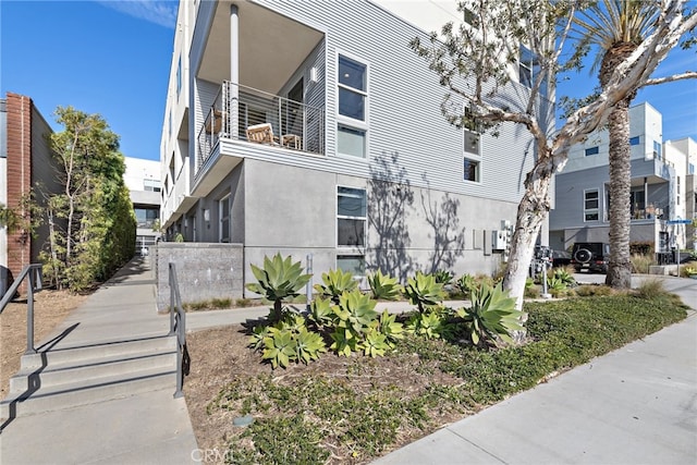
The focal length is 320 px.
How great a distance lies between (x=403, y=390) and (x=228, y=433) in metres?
1.84

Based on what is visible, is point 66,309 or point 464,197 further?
point 464,197

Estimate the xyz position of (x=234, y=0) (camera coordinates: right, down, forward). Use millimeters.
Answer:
(-2721, -5547, 7676)

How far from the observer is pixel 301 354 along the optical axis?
4.13m

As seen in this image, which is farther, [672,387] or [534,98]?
[534,98]

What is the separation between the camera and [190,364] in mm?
4277

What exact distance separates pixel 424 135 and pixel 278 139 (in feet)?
16.6

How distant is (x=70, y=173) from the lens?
8.49 metres

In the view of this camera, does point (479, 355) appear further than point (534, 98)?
No

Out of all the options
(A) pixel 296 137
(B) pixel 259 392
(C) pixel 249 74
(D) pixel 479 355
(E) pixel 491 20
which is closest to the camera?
(B) pixel 259 392

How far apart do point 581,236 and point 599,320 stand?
2515cm

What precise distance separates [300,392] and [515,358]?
9.72 ft

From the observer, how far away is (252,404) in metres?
3.29

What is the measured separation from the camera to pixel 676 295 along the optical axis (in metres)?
9.56

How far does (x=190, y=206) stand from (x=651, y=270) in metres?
24.5

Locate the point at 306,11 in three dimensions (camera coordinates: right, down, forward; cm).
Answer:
(-112, -590, 857)

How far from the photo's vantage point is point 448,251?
38.6ft

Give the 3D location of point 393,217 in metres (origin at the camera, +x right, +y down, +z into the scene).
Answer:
(1.45, -0.49, 10.32)

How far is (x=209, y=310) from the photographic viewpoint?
23.0ft

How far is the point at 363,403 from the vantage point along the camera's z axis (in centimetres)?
327

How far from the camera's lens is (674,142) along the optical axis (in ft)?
113

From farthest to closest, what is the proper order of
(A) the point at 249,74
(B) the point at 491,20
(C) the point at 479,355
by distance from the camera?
(A) the point at 249,74
(B) the point at 491,20
(C) the point at 479,355

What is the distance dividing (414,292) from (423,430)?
2.69m
